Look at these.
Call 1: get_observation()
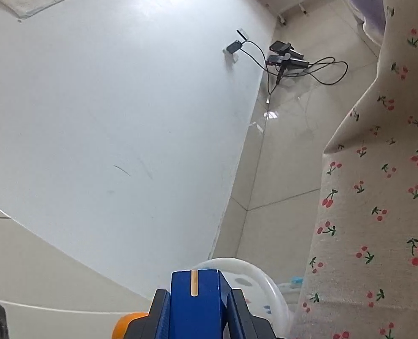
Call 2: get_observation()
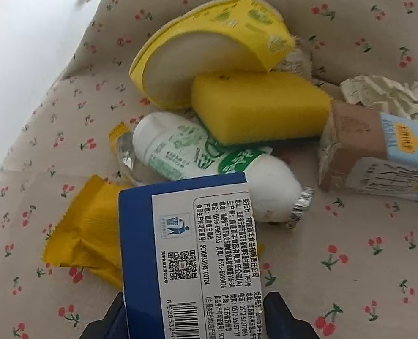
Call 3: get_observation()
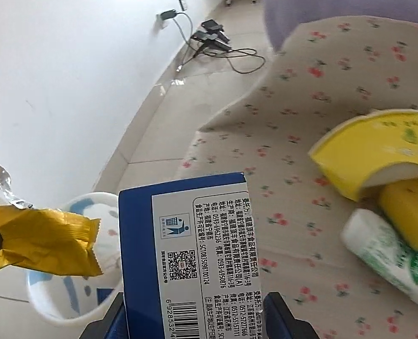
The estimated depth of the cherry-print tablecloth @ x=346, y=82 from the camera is 21.2 cm.
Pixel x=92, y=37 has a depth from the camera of 70.9 cm.
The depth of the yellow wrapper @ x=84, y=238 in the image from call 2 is 13.3 cm.
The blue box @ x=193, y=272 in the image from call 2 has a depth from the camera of 9.4 cm.
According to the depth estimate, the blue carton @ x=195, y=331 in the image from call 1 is 8.6 cm from the camera.
